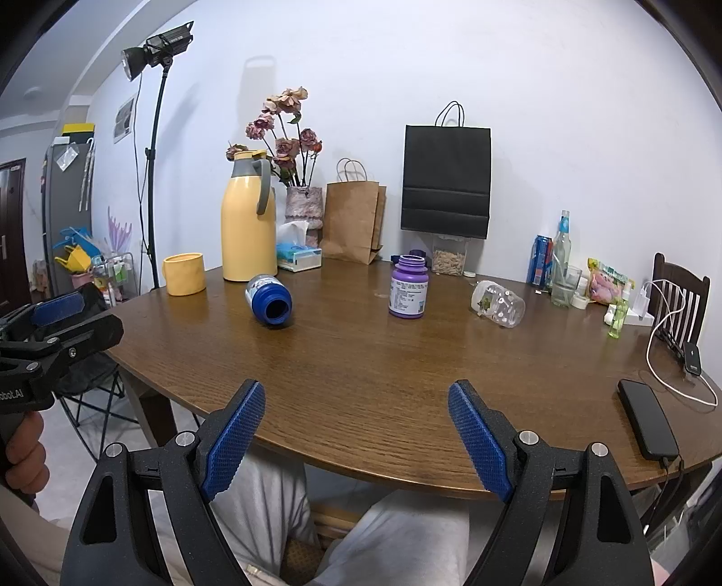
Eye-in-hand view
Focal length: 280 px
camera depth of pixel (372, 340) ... 384 mm.
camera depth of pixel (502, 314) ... 435 mm.
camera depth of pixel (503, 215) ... 763 mm.
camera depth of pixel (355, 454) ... 199 mm.
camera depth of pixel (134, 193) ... 1279 mm.
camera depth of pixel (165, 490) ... 46 mm.
